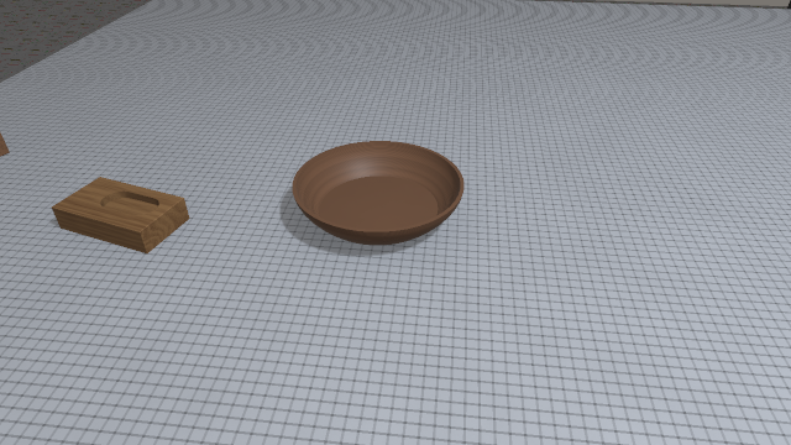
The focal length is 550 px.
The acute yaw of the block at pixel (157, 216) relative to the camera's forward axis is 69 degrees.
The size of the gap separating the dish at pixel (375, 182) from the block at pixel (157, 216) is 0.09 meters.
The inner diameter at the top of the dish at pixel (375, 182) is 0.13 meters.
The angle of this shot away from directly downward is 54 degrees.
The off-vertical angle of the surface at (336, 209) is 90 degrees.
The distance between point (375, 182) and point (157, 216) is 0.18 meters.
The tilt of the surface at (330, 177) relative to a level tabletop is 48 degrees.
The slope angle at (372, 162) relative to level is 51 degrees.
